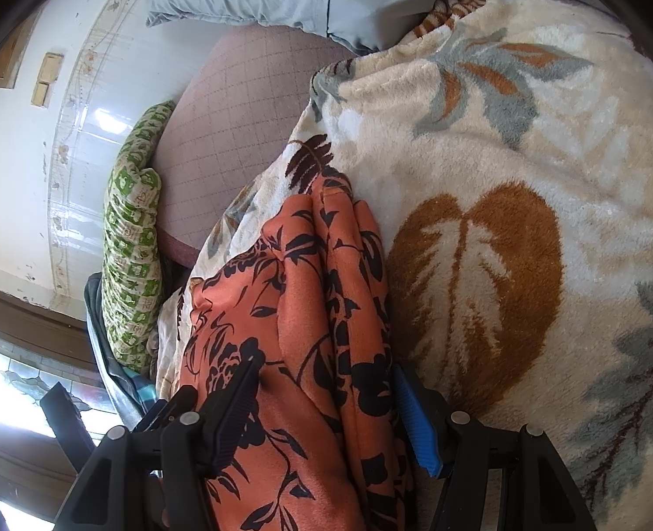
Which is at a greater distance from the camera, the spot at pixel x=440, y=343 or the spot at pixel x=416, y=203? Looks like the spot at pixel x=416, y=203.
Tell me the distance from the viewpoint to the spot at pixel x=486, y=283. The camera is 11.1 cm from the spot at pixel x=486, y=283.
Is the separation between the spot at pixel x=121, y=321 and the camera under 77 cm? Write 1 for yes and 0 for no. 1
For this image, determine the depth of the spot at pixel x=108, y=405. 77.7 cm, roughly.
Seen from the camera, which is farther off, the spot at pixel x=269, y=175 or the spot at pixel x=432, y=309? I'd go with the spot at pixel x=269, y=175.
